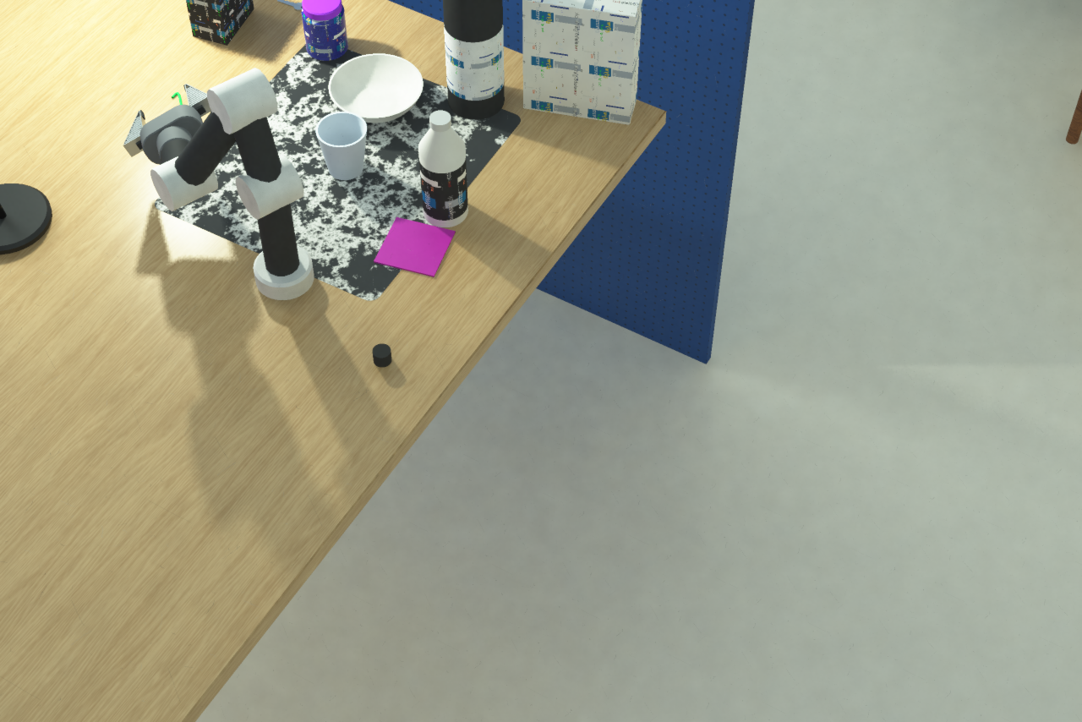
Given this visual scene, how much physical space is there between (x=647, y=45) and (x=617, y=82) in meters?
0.415

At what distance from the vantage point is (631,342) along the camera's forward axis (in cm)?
360.5

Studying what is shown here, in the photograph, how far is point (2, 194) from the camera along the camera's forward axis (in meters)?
2.582

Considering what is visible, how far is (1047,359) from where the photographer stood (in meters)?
3.580

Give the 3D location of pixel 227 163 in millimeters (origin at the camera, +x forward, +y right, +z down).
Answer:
(2647, -472, -297)

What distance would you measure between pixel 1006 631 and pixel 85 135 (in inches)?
71.63

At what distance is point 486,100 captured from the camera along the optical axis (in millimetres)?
2681

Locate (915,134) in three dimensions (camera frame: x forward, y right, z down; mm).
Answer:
(3991, 849, -515)

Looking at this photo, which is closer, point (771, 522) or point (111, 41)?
point (111, 41)

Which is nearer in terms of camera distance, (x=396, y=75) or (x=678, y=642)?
(x=396, y=75)

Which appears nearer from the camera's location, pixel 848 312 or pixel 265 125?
pixel 265 125

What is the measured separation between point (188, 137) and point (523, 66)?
0.527 metres

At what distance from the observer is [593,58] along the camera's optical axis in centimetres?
261.3

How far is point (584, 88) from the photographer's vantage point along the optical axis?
8.736 feet

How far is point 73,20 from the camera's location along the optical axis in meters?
2.851

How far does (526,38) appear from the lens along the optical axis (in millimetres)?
2612

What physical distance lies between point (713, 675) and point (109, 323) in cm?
128.8
